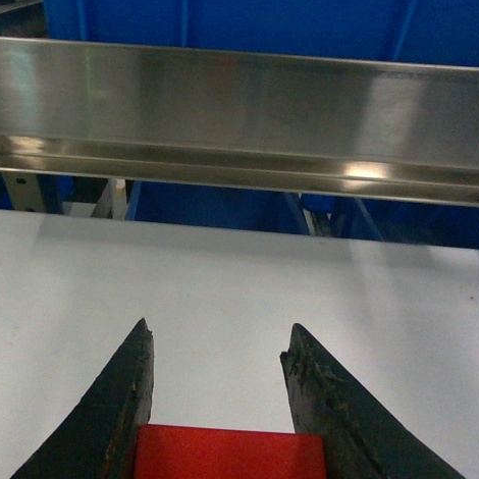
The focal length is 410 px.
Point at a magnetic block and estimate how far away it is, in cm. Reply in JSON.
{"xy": [230, 454], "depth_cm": 6.8}
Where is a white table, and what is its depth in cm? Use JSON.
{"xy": [155, 285], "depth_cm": 36.0}
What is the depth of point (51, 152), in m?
0.348
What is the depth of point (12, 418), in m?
0.277
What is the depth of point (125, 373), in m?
0.077
